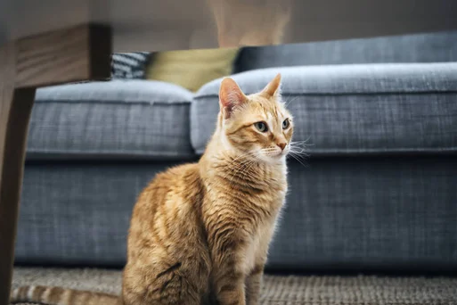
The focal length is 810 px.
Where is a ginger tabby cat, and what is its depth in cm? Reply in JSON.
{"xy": [201, 230], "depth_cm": 142.0}
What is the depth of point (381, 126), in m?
1.719
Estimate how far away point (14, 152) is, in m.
1.182
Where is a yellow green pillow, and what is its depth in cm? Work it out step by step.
Pixel: (191, 66)
Endpoints: (145, 72), (233, 61)
Size in the image = √((233 − 145)² + (72 − 61)²) = 89 px
Real size ≈ 25.3 cm
Distance = focal length × real size ÷ size in the image = 810 × 25.3 ÷ 89 = 230.3 cm
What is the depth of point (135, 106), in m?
1.856
